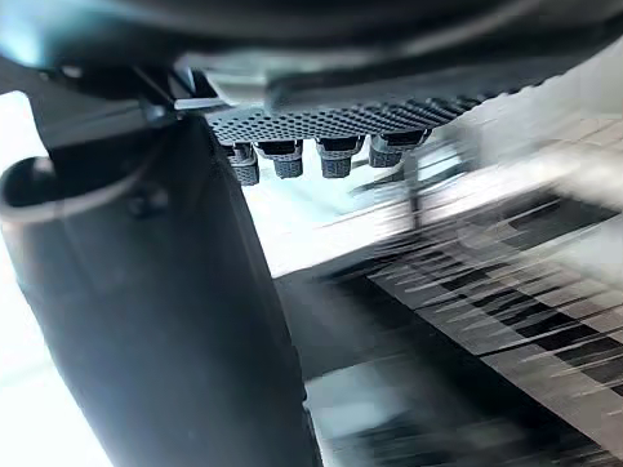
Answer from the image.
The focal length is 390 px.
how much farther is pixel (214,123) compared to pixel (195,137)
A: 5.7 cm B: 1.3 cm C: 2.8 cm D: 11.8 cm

C

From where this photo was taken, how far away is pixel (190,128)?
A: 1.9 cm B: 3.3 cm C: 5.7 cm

C

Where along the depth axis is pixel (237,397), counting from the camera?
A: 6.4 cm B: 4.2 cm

A

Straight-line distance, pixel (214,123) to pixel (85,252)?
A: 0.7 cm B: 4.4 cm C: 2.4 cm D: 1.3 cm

B

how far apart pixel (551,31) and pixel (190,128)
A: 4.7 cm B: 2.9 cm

A

